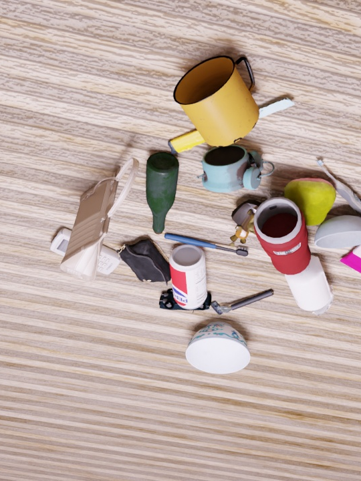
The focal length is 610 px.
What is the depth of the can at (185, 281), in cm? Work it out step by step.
Opposite edges: (186, 244), (190, 309)
True size ≈ 13.1 cm
Size in the image = √((190 - 186)² + (309 - 244)²) = 65 px
Depth = focal length · true size / size in the image = 610 · 13.1 / 65 = 122.9 cm
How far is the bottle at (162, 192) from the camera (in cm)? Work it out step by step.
Opposite edges: (164, 151), (158, 234)
True size ≈ 14.7 cm
Size in the image = √((164 - 158)² + (234 - 151)²) = 83 px
Depth = focal length · true size / size in the image = 610 · 14.7 / 83 = 108.0 cm
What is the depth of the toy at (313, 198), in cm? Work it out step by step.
Opposite edges: (284, 195), (336, 195)
True size ≈ 9.2 cm
Size in the image = 336 - 284 = 52 px
Depth = focal length · true size / size in the image = 610 · 9.2 / 52 = 107.9 cm
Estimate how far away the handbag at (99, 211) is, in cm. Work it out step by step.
Opposite edges: (132, 157), (82, 278)
True size ≈ 21.9 cm
Size in the image = √((132 - 82)² + (278 - 157)²) = 131 px
Depth = focal length · true size / size in the image = 610 · 21.9 / 131 = 102.0 cm
